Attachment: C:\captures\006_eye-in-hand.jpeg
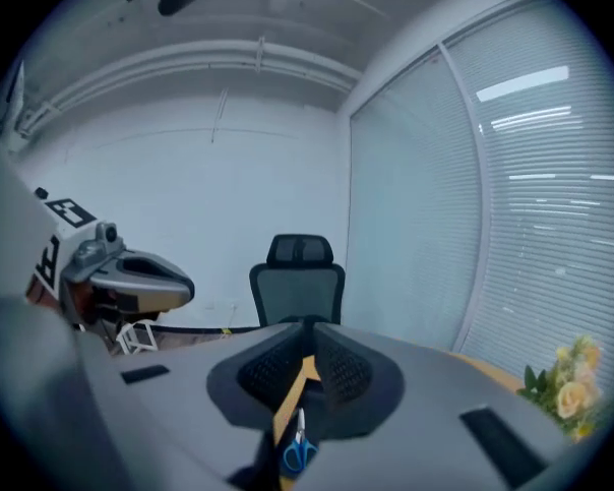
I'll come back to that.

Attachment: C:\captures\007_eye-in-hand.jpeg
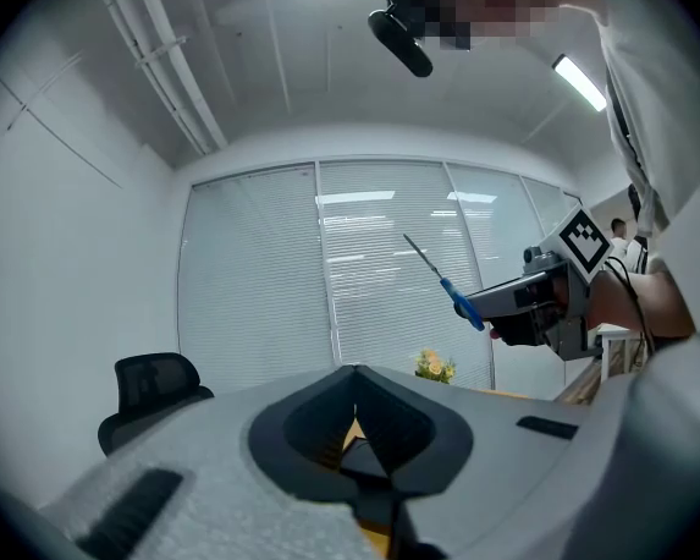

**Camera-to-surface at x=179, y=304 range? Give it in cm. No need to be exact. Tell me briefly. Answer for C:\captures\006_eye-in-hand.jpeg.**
Maybe 13 cm.

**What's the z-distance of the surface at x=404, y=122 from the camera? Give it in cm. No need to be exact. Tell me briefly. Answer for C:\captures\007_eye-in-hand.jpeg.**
Close to 136 cm.

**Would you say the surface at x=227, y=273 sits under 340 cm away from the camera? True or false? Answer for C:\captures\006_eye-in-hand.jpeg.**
True

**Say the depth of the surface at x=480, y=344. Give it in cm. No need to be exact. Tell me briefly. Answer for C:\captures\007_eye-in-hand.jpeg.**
Approximately 109 cm.

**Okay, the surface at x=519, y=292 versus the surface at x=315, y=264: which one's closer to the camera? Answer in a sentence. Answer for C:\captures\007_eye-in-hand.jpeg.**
It looks like the surface at x=519, y=292 is nearer.

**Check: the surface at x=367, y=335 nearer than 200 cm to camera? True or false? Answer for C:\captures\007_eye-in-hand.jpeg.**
True

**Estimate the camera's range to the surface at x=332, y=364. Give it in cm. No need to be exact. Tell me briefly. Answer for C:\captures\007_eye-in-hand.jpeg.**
Approximately 103 cm.

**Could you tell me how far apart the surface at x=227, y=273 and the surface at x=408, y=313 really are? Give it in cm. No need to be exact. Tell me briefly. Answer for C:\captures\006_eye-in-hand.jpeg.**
Around 152 cm, point to point.

